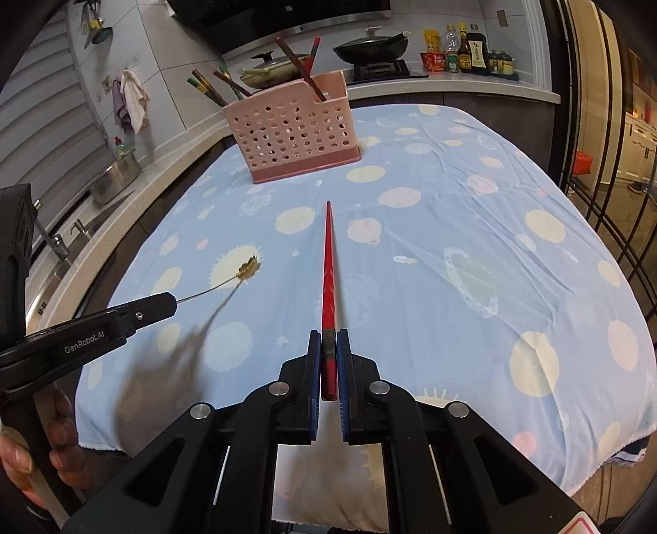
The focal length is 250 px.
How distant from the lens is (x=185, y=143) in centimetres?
78.6

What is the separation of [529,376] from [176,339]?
290mm

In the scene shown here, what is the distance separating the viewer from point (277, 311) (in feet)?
0.667

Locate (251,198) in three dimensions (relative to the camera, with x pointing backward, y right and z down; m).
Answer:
(-0.356, -0.117, -0.117)

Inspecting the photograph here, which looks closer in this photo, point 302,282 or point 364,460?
point 364,460

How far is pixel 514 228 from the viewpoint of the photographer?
0.654 feet

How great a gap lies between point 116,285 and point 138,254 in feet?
0.397

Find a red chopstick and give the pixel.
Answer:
(329,263)

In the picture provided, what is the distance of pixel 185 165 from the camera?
0.604 m

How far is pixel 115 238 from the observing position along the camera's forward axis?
0.387 m

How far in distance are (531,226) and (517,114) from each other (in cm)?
82.0

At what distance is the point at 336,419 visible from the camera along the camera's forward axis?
0.135 metres

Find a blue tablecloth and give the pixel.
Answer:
(472, 230)

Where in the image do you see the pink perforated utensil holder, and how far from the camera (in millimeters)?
[292,132], 325 millimeters

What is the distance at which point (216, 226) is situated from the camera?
0.329 m

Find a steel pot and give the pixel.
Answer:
[115,177]

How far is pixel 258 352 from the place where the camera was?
181 mm

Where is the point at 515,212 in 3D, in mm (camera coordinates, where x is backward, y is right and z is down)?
(-212, 198, -67)

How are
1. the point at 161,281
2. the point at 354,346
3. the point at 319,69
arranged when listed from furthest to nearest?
1. the point at 319,69
2. the point at 161,281
3. the point at 354,346

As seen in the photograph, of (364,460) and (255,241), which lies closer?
(364,460)

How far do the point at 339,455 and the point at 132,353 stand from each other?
0.789 ft
